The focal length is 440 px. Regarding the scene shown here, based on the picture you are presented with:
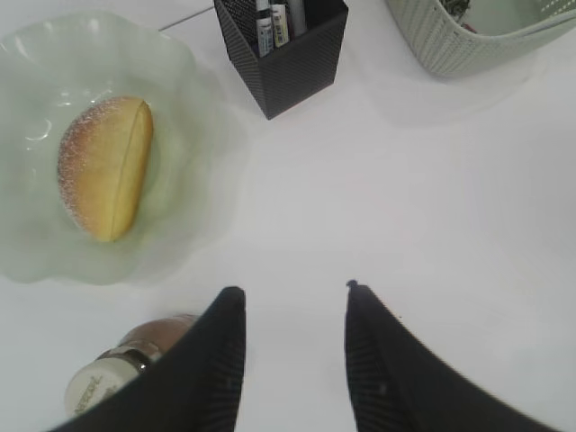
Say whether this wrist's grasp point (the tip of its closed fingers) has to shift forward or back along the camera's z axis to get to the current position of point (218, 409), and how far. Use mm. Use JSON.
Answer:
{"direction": "back", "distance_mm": 38}

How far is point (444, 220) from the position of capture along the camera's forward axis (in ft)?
1.24

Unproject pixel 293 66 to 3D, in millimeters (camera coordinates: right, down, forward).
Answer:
(4, -97, 317)

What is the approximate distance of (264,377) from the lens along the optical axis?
35.6 cm

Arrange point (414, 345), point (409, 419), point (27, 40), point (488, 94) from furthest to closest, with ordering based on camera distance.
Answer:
point (488, 94), point (27, 40), point (414, 345), point (409, 419)

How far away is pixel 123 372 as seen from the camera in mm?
243

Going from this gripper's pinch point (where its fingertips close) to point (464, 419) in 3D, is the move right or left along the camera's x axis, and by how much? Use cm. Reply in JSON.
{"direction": "right", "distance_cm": 2.3}

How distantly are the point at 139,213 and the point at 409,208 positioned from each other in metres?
0.23

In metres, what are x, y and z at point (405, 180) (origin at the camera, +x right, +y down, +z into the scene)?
(0.101, -0.018, 0.384)

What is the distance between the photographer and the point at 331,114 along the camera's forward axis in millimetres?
395

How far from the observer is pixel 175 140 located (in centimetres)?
36.9

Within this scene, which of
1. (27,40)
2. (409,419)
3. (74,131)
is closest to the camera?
(409,419)

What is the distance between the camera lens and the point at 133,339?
0.29 metres

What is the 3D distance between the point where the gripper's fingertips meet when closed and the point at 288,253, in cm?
25.3

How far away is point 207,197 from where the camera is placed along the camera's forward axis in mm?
382

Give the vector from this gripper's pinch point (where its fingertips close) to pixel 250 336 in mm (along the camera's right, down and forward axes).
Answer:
(-33, 78, 241)

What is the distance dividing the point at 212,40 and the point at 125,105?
0.11m

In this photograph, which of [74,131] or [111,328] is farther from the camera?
[111,328]

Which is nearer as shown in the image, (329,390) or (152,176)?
(329,390)

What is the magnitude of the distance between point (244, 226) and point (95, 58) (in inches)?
7.29

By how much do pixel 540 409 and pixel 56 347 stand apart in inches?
15.33

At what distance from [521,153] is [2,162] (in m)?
0.44

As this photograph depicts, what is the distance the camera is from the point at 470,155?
1.273ft

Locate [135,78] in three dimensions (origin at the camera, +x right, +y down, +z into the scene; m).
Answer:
(-0.129, -0.103, 0.374)

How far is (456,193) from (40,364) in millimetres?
370

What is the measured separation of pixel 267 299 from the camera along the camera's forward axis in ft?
1.20

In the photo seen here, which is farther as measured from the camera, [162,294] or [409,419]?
[162,294]
